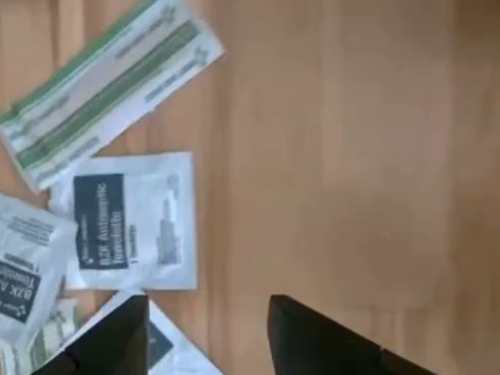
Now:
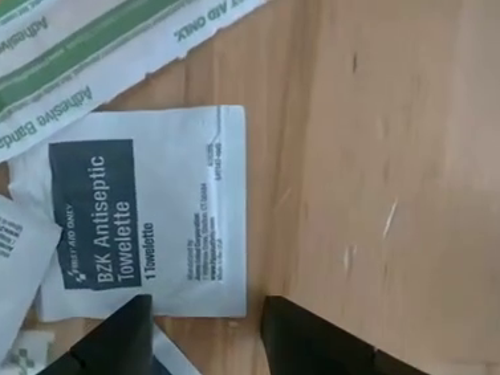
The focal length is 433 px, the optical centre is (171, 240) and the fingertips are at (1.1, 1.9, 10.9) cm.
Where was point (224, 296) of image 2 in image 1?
[182, 275]
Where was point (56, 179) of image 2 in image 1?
[76, 197]
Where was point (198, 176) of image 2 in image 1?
[162, 196]
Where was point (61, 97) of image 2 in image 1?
[81, 143]
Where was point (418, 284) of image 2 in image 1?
[314, 255]
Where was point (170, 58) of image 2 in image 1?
[143, 113]
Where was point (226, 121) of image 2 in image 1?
[180, 162]
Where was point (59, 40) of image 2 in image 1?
[76, 108]
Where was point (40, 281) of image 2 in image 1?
[66, 263]
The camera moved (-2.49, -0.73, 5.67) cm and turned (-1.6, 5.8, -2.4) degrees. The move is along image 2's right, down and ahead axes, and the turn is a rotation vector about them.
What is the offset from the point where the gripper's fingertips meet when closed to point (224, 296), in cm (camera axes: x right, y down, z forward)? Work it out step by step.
In image 1: (182, 275)
Lens distortion: small
Without the rotation = (182, 275) rotated by (1.6, -5.8, 2.4) degrees = (137, 262)
Parallax in x = 137 - 224 = -87 px
Pixels from centre = 137 - 171 = -34 px
Depth = (focal length * move right - pixels from centre * move ahead) / parallax = (433 * (-2.49) - (-34) * 5.67) / (-87) = (-1078.17 - (-192.78)) / (-87) = -885.39 / (-87) = 10.2 cm
Right of the camera = (x - centre x) * depth / focal length = (224 - 171) * 10.2 / 433 = 1.2 cm
Down from the camera = (y - centre y) * depth / focal length = (296 - 240) * 10.2 / 433 = 1.3 cm
From the fingertips = (right, down, depth) - fingertips = (1.2, 1.3, 10.2) - (1.1, 1.9, 10.9) = (0.1, -0.6, -0.7) cm
Between the fingers? yes
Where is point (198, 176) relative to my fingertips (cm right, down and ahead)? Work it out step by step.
In image 1: (162, 196)
Lens distortion: small
Without the rotation = (162, 196) rotated by (1.6, -5.8, 2.4) degrees = (120, 182)
Parallax in x = 120 - 198 = -78 px
Pixels from centre = 120 - 171 = -51 px
Depth = (focal length * move right - pixels from centre * move ahead) / parallax = (433 * (-2.49) - (-51) * 5.67) / (-78) = (-1078.17 - (-289.17)) / (-78) = -789 / (-78) = 10.1 cm
Right of the camera = (x - centre x) * depth / focal length = (198 - 171) * 10.1 / 433 = 0.6 cm
Down from the camera = (y - centre y) * depth / focal length = (176 - 240) * 10.1 / 433 = -1.5 cm
From the fingertips = (right, down, depth) - fingertips = (0.6, -1.5, 10.1) - (1.1, 1.9, 10.9) = (-0.5, -3.4, -0.8) cm
Between the fingers? no
